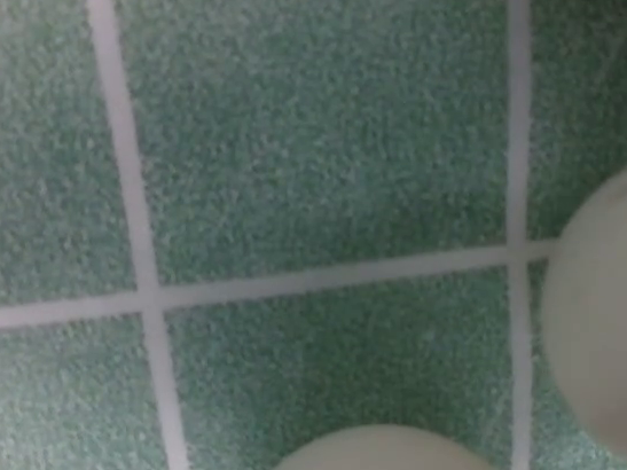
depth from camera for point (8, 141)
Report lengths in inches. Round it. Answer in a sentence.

Point (8, 141) sits about 5 inches away.

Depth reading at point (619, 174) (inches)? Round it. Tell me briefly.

Somewhere near 5 inches.

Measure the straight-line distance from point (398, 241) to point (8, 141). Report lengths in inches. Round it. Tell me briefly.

Straight line: 2 inches.

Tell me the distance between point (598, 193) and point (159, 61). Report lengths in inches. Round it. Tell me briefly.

Best guess: 2 inches.

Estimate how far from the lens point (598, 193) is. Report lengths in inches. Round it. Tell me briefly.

Close to 5 inches.

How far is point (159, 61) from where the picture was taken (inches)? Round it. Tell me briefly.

About 5 inches.

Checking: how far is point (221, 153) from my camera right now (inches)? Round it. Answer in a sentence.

The depth is 5 inches.

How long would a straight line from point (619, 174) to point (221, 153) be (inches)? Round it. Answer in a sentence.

My estimate is 2 inches.

